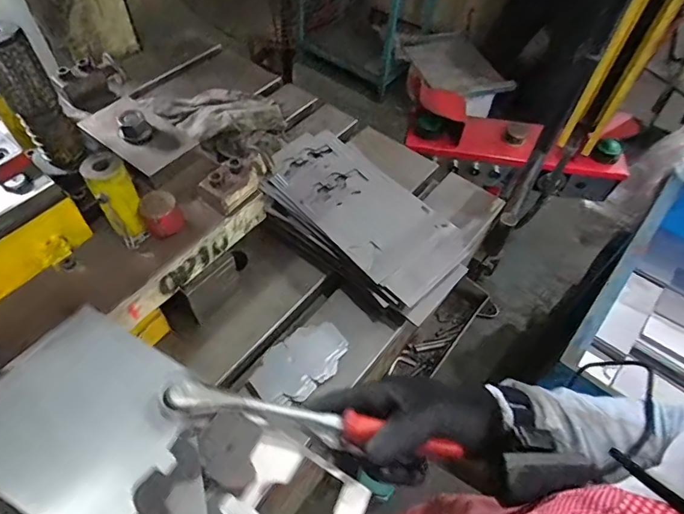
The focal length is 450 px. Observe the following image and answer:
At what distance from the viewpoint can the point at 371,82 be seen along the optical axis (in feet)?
8.718

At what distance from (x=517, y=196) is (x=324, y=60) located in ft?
7.202

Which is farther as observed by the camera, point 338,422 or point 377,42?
point 377,42

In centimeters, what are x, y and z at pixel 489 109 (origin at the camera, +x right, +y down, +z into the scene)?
(79.5, -79.5, 243.3)

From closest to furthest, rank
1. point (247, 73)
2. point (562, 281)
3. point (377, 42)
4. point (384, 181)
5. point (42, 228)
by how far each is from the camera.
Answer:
point (42, 228)
point (384, 181)
point (247, 73)
point (562, 281)
point (377, 42)

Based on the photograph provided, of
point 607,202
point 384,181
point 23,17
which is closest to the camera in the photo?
point 384,181

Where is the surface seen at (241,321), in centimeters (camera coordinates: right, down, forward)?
(-13.6, 8.6, 61.2)

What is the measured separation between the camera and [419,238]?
0.623m

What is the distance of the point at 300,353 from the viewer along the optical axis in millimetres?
559

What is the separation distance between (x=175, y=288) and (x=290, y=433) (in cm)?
26.2

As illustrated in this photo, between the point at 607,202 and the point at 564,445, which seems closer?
the point at 564,445

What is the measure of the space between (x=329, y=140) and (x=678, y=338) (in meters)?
1.205

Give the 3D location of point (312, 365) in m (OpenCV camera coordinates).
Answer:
(-0.036, 0.132, 0.553)

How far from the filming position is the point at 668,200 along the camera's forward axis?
4.350ft

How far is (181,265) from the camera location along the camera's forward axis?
0.511 m

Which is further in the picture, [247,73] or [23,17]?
[247,73]

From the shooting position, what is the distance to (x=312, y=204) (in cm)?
64.6

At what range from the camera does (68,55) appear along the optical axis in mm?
857

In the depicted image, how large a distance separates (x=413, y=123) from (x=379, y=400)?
96.9 cm

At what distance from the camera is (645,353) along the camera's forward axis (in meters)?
1.301

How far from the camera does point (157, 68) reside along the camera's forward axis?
949mm

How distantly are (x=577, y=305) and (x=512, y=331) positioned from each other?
301mm

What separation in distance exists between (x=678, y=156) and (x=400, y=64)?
5.140 ft
